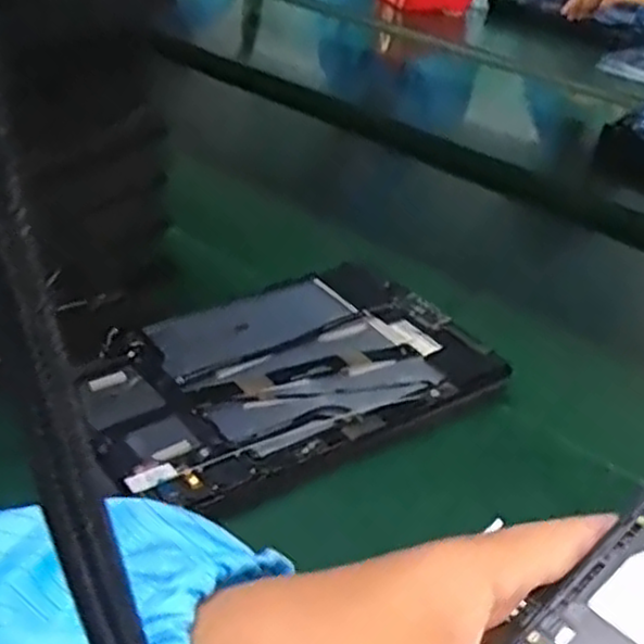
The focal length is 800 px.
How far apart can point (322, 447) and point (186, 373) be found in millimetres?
95

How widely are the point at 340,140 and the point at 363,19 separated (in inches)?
14.31

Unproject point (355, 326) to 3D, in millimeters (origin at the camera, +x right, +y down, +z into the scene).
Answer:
(21, 5, 507)

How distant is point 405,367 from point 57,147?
0.741 feet

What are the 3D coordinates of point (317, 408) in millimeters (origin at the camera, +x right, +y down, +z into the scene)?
(-2, 49, 433)

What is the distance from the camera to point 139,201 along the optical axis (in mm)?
501

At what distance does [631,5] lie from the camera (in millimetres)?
1200

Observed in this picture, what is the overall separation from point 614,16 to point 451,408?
3.135 feet

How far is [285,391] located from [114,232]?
0.149 meters

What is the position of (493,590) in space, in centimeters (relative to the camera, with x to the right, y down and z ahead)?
(4.1, 6.3, 18.0)

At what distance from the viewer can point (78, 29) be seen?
16.20 inches

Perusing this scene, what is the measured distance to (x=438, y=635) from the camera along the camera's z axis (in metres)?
0.168

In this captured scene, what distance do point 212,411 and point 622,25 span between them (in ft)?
3.521

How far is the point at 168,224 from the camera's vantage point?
0.525 meters

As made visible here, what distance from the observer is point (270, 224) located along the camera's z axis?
1.909ft

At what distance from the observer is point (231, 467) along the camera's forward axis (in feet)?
1.280

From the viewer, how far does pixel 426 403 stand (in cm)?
44.5

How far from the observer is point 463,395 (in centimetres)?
45.7
